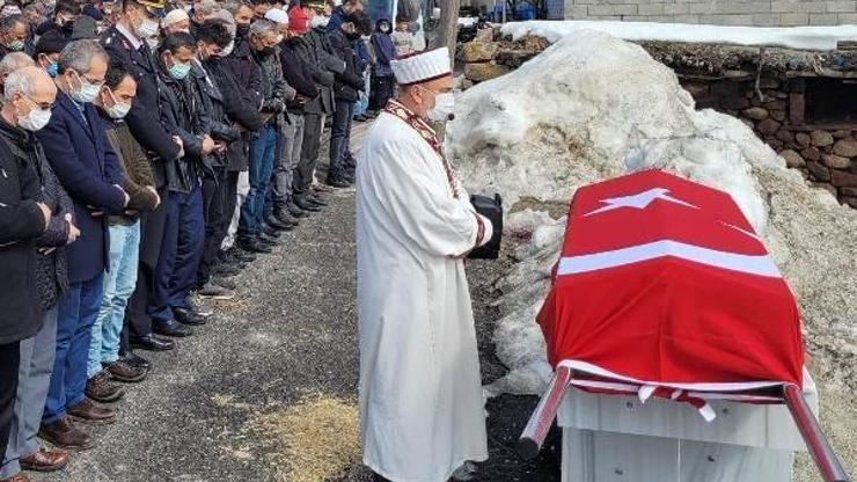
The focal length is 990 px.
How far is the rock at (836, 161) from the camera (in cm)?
1101.6
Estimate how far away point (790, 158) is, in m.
11.07
